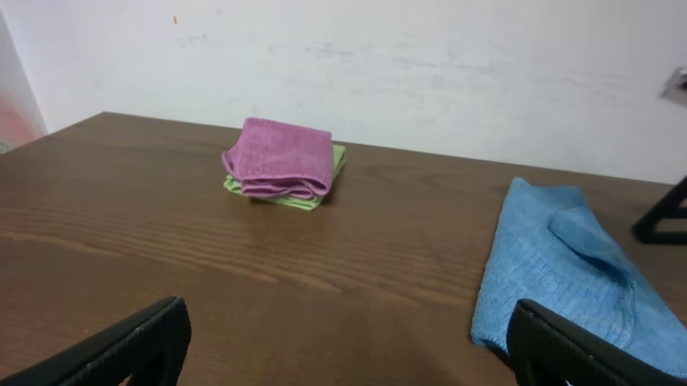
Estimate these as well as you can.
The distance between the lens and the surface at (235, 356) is 0.26 m.
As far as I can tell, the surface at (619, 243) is 0.42 m from the camera.
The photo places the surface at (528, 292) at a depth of 0.34 m.
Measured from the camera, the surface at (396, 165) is 0.56 m away.
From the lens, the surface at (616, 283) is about 0.36 m away.
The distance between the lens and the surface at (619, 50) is 0.52 m.
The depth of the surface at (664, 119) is 0.56 m.
